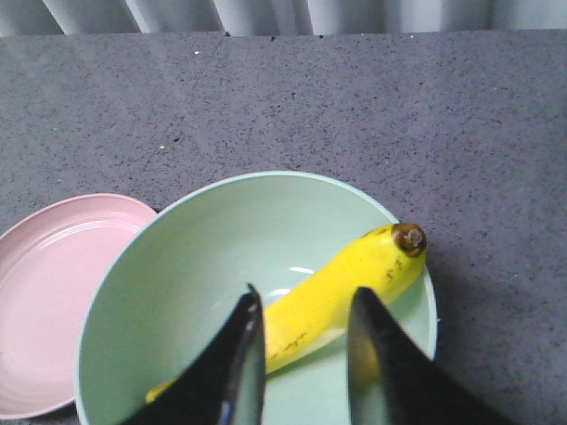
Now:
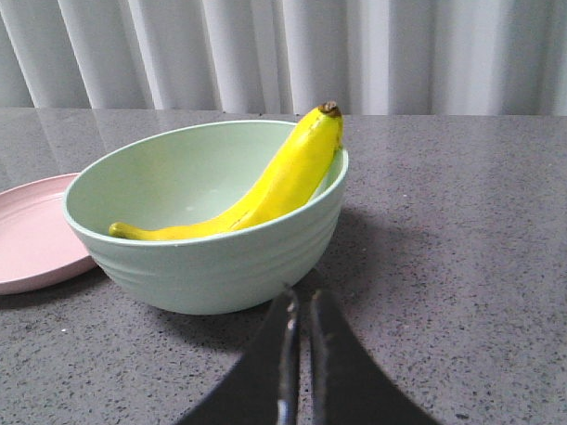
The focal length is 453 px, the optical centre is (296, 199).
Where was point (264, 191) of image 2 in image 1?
[318, 313]
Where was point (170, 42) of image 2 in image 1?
out of view
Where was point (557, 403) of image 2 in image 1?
out of view
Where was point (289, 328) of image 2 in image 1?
on the gripper
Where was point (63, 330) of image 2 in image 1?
out of view
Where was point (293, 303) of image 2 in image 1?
on the gripper
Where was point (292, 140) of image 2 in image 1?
[351, 260]
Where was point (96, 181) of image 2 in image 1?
[103, 308]
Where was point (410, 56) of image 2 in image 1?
out of view
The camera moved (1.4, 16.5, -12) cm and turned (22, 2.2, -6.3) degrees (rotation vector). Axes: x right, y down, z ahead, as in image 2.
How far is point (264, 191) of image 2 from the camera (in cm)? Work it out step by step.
In image 1: (318, 313)
Lens distortion: small
With the camera's turn undone = (318, 313) rotated by (-22, -2.2, 6.3) degrees = (277, 530)
Shift in y = 530 - 191 = 339 px
Pixels from centre = 530 - 199 = 331 px
Depth = (focal length * move down - pixels from centre * move ahead) / shift = (453 * 16.5 - 331 * (-12)) / 339 = (7474.5 - (-3972)) / 339 = 11446.5 / 339 = 33.8 cm
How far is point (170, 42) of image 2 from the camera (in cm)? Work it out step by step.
In image 1: out of view, so can't triangulate
Depth: about 78.0 cm
